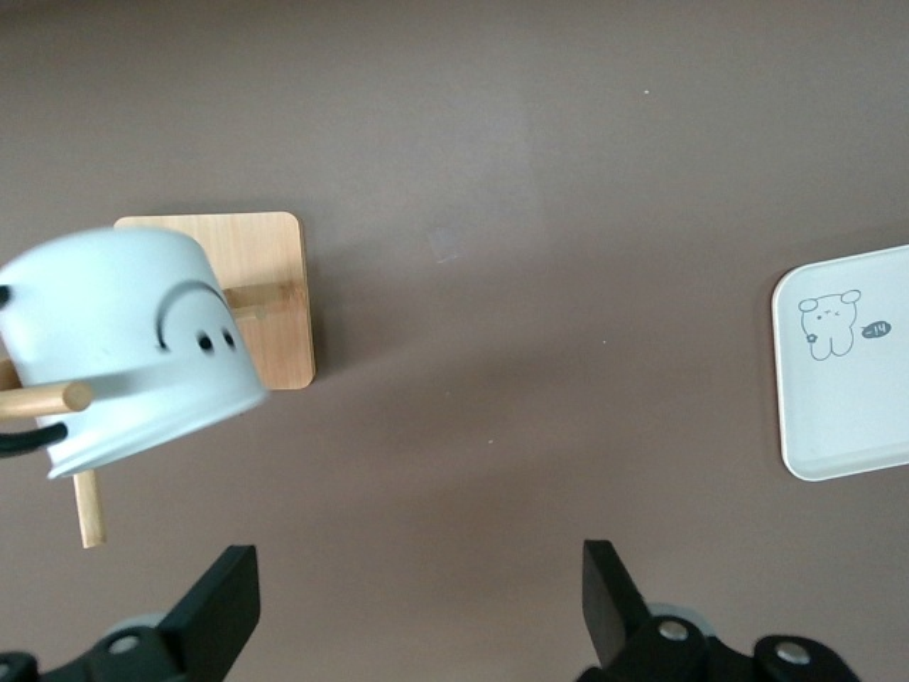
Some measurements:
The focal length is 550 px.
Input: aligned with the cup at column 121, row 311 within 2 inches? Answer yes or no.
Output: no
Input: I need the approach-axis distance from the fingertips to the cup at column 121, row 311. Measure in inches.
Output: 2.5 inches
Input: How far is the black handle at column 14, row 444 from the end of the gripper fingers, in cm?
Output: 16.5 centimetres
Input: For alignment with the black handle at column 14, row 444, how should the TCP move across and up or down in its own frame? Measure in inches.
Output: left 6.2 inches and up 0.9 inches
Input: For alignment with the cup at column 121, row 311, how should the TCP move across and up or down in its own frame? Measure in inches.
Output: left 5.0 inches and up 2.8 inches
